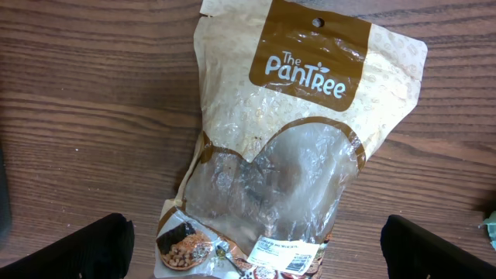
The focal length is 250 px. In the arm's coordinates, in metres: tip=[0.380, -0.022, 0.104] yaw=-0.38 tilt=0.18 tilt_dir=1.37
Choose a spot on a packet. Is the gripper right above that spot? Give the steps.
Packet: pixel (311, 74)
Spot straight below the gripper: (252, 159)
Offset right in the picture ≈ 0.037 m
Offset up in the picture ≈ 0.056 m
Picture right, in the arm's axes = (cos(yaw), sin(yaw)) = (cos(-0.38), sin(-0.38)) = (0.929, -0.371)
Picture up, in the arm's axes = (-sin(yaw), cos(yaw)) = (0.371, 0.929)
Move = offset right · picture right + offset up · picture up = 0.037 · (0.929, -0.371) + 0.056 · (0.371, 0.929) = (0.055, 0.038) m
Goal = tip + move = (0.380, -0.022) + (0.055, 0.038) = (0.435, 0.016) m
Distance to move = √(0.055² + 0.038²) = 0.067 m
Lined up (within 0.02 m)? 0.067 ≥ 0.02, so no
